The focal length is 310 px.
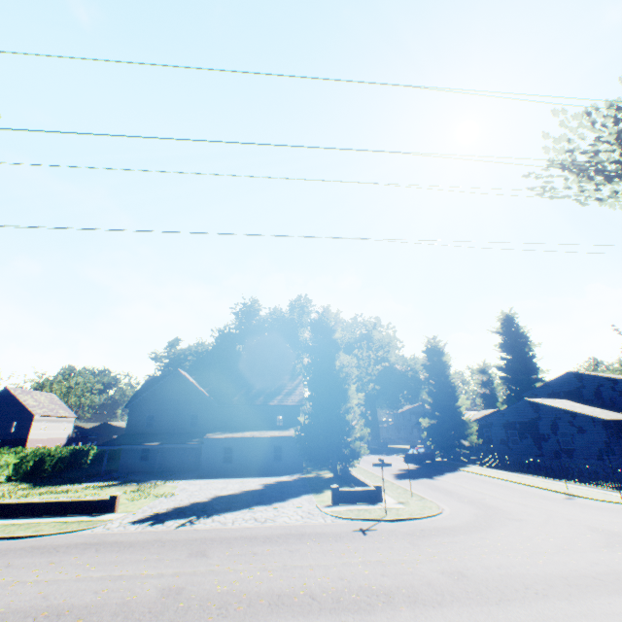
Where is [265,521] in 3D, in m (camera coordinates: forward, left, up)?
(14.62, 2.12, -9.89)

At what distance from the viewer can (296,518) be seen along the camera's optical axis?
15.0m

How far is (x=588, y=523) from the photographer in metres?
13.5

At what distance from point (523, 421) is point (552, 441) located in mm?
3061

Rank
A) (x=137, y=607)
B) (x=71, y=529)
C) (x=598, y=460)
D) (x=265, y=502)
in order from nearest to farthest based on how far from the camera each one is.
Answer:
(x=137, y=607) < (x=71, y=529) < (x=265, y=502) < (x=598, y=460)

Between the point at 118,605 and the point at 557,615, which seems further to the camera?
the point at 118,605

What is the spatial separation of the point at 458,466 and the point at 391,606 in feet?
99.3

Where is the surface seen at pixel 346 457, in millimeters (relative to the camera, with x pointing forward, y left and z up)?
(27000, -3080, -12698)

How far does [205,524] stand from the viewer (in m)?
14.3

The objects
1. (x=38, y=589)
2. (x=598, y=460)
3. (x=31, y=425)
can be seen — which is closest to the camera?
(x=38, y=589)

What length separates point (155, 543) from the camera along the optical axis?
12023 millimetres

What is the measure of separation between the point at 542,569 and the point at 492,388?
221ft

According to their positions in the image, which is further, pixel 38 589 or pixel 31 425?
pixel 31 425

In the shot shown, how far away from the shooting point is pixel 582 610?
7227 millimetres

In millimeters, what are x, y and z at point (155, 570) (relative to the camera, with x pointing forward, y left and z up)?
(9766, 4898, -8133)

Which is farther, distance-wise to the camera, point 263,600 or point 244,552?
point 244,552

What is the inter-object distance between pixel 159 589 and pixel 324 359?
23.1 metres

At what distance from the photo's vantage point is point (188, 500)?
64.5 feet

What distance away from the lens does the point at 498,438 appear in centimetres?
3538

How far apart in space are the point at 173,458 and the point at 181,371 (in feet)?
31.8

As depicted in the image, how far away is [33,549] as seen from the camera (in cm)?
1166

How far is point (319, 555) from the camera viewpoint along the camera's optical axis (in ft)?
34.9

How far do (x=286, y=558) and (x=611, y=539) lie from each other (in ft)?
39.4
